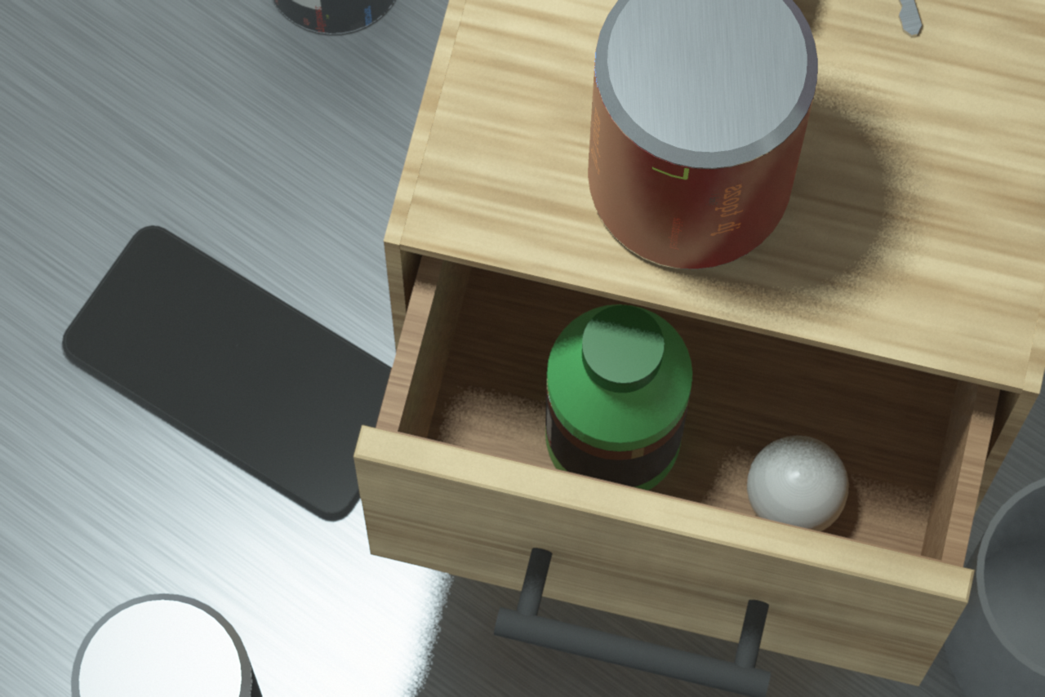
Find the distance between the bottle at column 617, row 396 and the camera. Use metres. 1.20 m
Is the spot at pixel column 851, row 676 out past 0.8 m from the camera? Reply YES or NO. YES
The phone at column 232, row 368 is further than the ball at column 798, row 483 by how much (metres)? 0.22 m
how far the can at column 698, row 125 from the phone at column 232, row 368
Use metres. 0.46 m
Using depth, how far is the ball at column 798, row 483 from the spot at pixel column 851, row 676 (metres)? 0.21 m
Depth order question: does the spot at pixel column 624, row 68 come after the spot at pixel column 62, row 299 going away from the camera? Reply YES or NO. NO
Estimate the true distance between the spot at pixel column 344, row 507 and the bottle at column 617, row 396. Use metres. 0.28 m
Tell me how far into the scene the can at column 698, row 125 sits, measured from the camera. Use metres. 1.06 m
